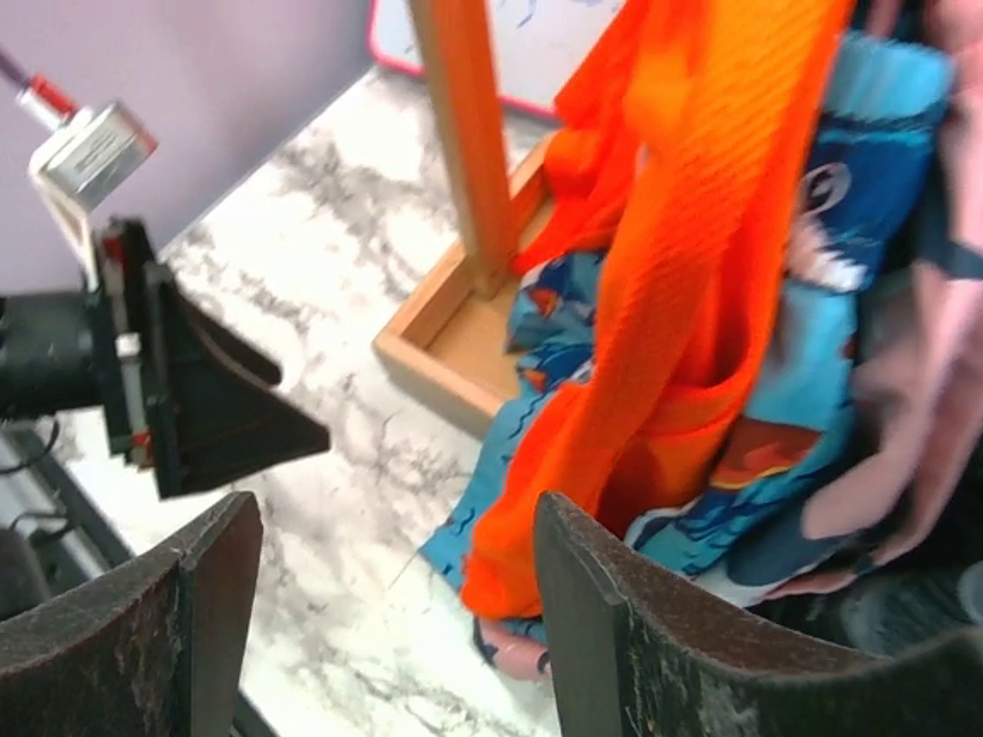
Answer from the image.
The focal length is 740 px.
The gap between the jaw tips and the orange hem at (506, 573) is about 25.7 centimetres.
